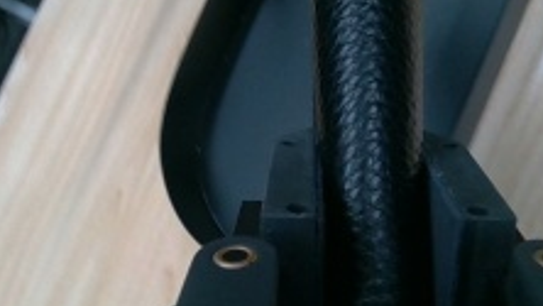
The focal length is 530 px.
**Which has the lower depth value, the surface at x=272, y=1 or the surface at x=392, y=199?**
surface at x=392, y=199

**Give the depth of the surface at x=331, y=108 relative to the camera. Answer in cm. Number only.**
9.6

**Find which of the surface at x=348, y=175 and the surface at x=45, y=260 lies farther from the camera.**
surface at x=45, y=260

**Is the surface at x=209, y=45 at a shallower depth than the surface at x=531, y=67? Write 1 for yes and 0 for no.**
0

